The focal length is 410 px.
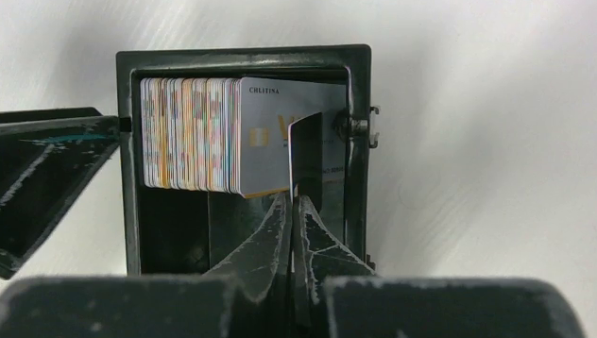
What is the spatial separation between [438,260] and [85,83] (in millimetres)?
265

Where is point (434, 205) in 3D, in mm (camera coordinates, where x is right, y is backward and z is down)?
(83, -249, 22)

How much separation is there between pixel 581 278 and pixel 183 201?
23.8 cm

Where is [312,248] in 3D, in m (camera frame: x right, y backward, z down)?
(0.003, -0.094, 0.018)

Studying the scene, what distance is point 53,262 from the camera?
313 mm

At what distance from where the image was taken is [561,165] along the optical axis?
0.758ft

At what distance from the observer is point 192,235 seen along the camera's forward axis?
24.9 centimetres

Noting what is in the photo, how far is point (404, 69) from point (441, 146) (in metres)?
0.051

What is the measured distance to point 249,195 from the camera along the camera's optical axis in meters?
0.192

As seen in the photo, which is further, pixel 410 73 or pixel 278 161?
pixel 410 73

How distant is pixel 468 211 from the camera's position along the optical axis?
246 millimetres

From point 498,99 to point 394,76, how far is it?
6.0cm

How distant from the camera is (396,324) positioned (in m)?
0.032

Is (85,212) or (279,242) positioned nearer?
(279,242)

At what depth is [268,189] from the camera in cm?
19.9

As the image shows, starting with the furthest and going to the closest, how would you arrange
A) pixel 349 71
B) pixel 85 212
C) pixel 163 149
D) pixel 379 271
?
pixel 85 212 > pixel 379 271 > pixel 163 149 > pixel 349 71

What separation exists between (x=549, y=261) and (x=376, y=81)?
0.484 feet

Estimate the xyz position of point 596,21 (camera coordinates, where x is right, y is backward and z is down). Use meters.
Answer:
(0.160, -0.216, -0.079)

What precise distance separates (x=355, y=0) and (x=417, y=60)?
5.1 centimetres

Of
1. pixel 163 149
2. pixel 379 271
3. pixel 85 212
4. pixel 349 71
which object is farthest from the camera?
pixel 85 212

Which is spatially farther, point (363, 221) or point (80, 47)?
point (80, 47)

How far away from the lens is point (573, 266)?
23.9 centimetres

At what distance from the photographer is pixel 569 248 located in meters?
0.238
